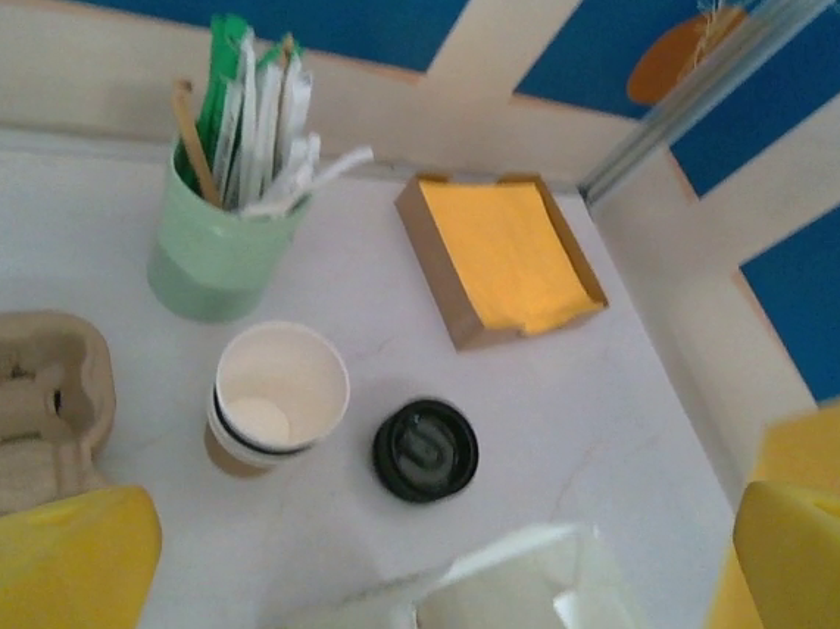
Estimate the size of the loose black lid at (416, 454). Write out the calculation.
Real size ~ 9.5 cm
Edges: (374, 471), (472, 432)
Size in the image = sqrt((472 - 374)**2 + (471 - 432)**2) = 105 px
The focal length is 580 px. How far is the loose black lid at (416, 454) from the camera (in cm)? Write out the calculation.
Depth = focal length * real size / size in the image = 580 * 9.5 / 105 = 52.5 cm
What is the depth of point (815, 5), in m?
0.686
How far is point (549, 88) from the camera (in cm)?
72.7
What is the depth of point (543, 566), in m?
0.301
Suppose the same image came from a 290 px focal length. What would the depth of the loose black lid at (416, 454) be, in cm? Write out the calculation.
Depth = focal length * real size / size in the image = 290 * 9.5 / 105 = 26.2 cm
